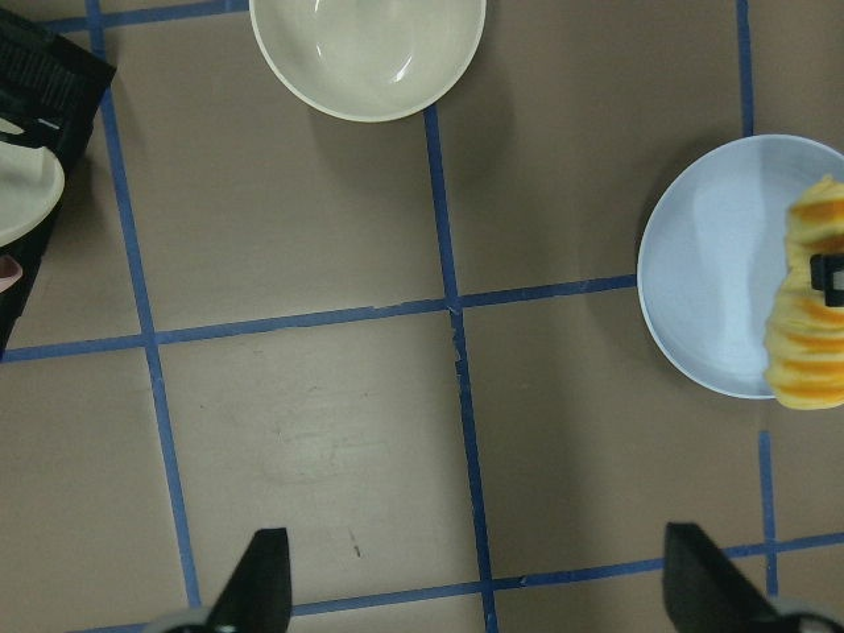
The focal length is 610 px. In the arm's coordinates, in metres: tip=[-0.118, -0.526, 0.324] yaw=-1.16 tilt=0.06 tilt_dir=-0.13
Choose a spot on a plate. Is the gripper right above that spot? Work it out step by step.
Plate: at (710, 271)
Going straight down, the gripper lands at: (432, 366)
Error right in the picture ≈ 0.222 m
Error up in the picture ≈ 0.071 m
Picture right, in the arm's axes = (cos(yaw), sin(yaw)) = (cos(-1.16), sin(-1.16)) = (0.399, -0.917)
Picture up, in the arm's axes = (-sin(yaw), cos(yaw)) = (0.917, 0.399)
Move = error right × picture right + error up × picture up = 0.222 × (0.399, -0.917) + 0.071 × (0.917, 0.399) = (0.154, -0.175) m
Goal = tip + move = (-0.118, -0.526) + (0.154, -0.175) = (0.036, -0.701) m
Length of the move = √(0.154² + (-0.175)²) = 0.233 m
Lined up (within 0.02 m)? 0.233 ≥ 0.02, so no
